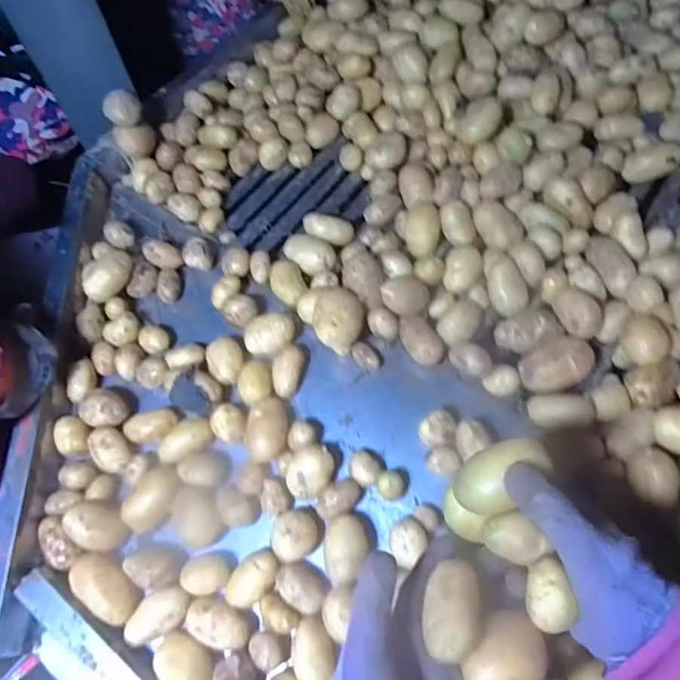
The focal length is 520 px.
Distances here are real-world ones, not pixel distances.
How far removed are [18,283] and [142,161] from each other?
54.7 cm

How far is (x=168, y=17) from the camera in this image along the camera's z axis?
0.926 metres

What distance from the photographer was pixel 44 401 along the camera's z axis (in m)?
0.542

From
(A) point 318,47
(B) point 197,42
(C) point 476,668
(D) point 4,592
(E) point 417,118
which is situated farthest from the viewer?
(B) point 197,42

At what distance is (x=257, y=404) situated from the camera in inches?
20.45

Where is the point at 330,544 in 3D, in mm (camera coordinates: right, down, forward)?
(-8, 177, 448)

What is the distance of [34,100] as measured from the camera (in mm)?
751

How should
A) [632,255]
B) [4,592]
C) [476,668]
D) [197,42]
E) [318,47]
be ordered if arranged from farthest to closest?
[197,42] > [318,47] > [632,255] > [4,592] > [476,668]

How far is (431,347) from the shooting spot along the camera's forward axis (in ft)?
1.712

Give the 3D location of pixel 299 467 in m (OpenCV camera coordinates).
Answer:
(-0.037, 0.117, 0.480)

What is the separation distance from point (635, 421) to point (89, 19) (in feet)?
2.667

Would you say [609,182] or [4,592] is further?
[609,182]

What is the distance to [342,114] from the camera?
69.9 cm

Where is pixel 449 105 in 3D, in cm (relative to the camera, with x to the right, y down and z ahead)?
(14.1, -30.1, 67.1)

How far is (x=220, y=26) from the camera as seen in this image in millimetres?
982

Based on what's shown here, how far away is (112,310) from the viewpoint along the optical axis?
1.966 ft

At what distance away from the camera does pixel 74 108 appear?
76.8 centimetres

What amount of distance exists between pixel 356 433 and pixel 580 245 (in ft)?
1.035

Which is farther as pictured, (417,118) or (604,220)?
(417,118)

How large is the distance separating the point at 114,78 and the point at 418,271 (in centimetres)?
54.1

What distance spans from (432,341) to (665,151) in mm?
367

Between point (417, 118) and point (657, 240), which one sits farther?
point (417, 118)

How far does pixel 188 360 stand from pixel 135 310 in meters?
0.117
